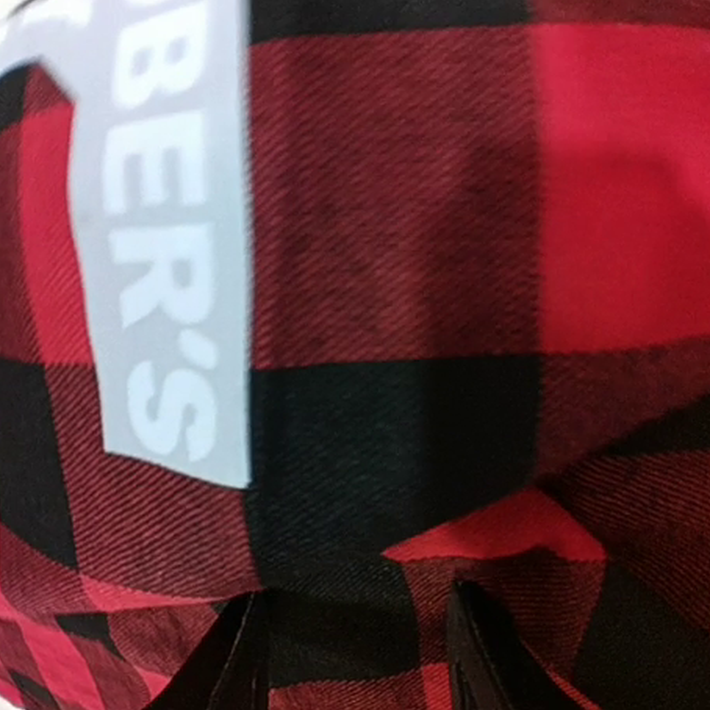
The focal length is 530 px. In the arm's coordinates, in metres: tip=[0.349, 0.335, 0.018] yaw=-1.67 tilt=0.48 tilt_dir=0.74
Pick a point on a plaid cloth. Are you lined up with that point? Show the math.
Plaid cloth: at (552, 185)
Where the gripper would land: (357, 610)
Gap right in the picture ≈ 0.033 m
Gap up in the picture ≈ 0.074 m
Picture right, in the arm's axes = (cos(yaw), sin(yaw)) = (cos(-1.67), sin(-1.67)) = (-0.099, -0.995)
Picture up, in the arm's axes = (-sin(yaw), cos(yaw)) = (0.995, -0.099)
Move = gap right × picture right + gap up × picture up = 0.033 × (-0.099, -0.995) + 0.074 × (0.995, -0.099) = (0.070, -0.040) m
Target = tip + move = (0.349, 0.335) + (0.070, -0.040) = (0.419, 0.295) m
Distance to move = √(0.070² + (-0.040)²) = 0.081 m
Lined up (within 0.02 m)? 0.081 ≥ 0.02, so no
